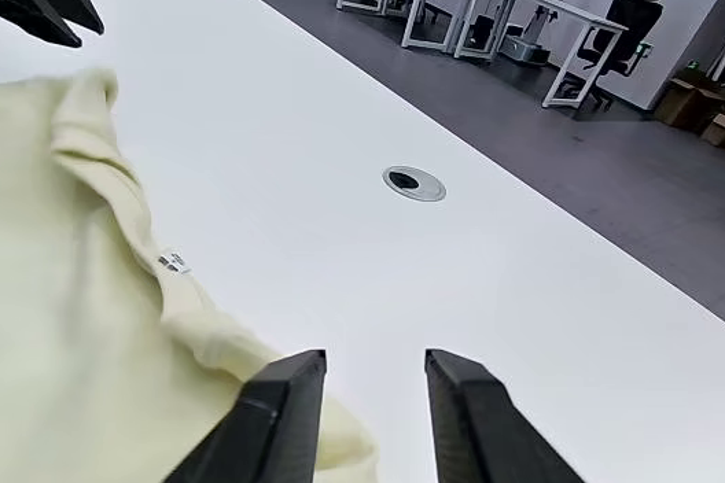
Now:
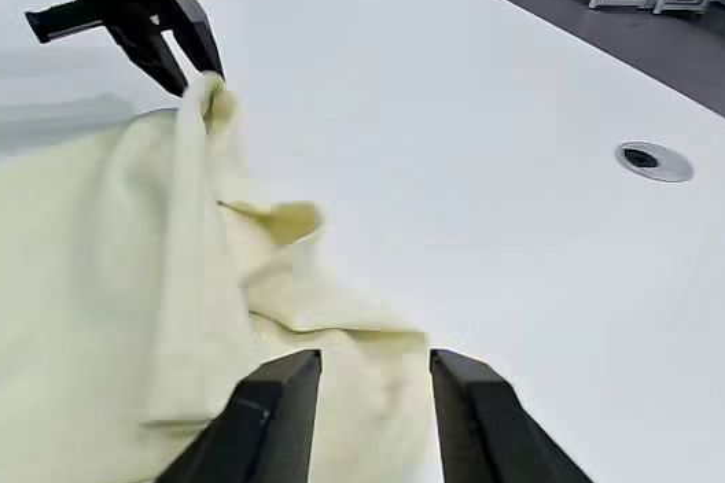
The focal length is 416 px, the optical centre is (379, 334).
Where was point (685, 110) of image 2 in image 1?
[444, 141]
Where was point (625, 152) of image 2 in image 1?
[390, 175]
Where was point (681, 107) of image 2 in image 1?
[441, 138]
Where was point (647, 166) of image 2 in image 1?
[408, 187]
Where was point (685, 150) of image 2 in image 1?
[438, 174]
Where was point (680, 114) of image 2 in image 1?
[440, 144]
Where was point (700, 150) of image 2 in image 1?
[452, 175]
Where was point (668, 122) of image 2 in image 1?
[429, 151]
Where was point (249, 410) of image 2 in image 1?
on the gripper
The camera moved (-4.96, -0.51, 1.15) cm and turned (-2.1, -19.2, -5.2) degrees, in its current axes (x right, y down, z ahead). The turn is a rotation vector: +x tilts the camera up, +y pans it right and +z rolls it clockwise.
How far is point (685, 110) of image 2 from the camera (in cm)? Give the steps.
Same point in image 1: (444, 141)
Lens distortion: small
With the camera's turn undone = (444, 141) rotated by (2.1, 19.2, 5.2) degrees = (626, 110)
Disparity in x = 626 − 685 = -59 px
Pixels from centre = 626 − 379 = 247 px
Depth = (focal length × move right − pixels from centre × move ahead) ÷ disparity = (416 × (-4.96) − 247 × 1.15) ÷ (-59) = (-2063.36 − 284.05) ÷ (-59) = -2347.41 ÷ (-59) = 39.8 cm
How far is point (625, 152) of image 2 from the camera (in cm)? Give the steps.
Same point in image 1: (390, 175)
Lens distortion: small
With the camera's turn undone = (390, 175) rotated by (2.1, 19.2, 5.2) degrees = (555, 153)
Disparity in x = 555 − 625 = -70 px
Pixels from centre = 555 − 379 = 176 px
Depth = (focal length × move right − pixels from centre × move ahead) ÷ disparity = (416 × (-4.96) − 176 × 1.15) ÷ (-70) = (-2063.36 − 202.4) ÷ (-70) = -2265.76 ÷ (-70) = 32.4 cm
